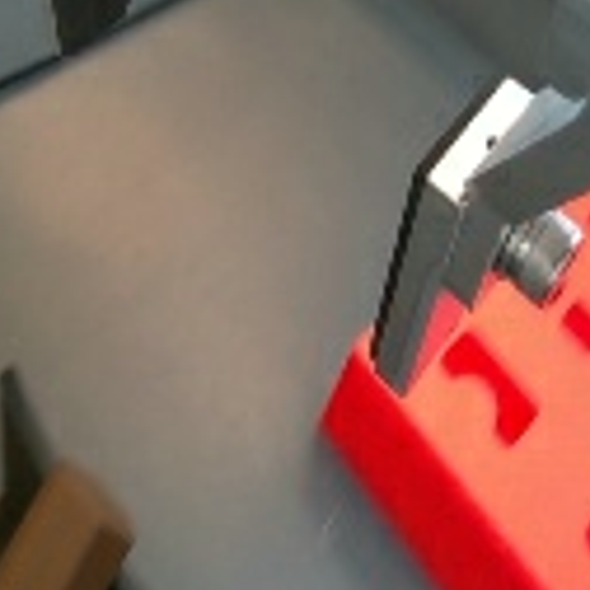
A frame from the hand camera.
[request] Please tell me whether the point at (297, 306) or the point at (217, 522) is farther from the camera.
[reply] the point at (297, 306)
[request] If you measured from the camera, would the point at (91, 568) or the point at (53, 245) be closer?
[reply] the point at (91, 568)
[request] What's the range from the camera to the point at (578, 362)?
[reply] 363 mm
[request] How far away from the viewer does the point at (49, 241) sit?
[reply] 366 mm
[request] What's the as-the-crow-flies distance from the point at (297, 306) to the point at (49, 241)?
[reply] 133 mm
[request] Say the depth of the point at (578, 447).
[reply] 338 mm
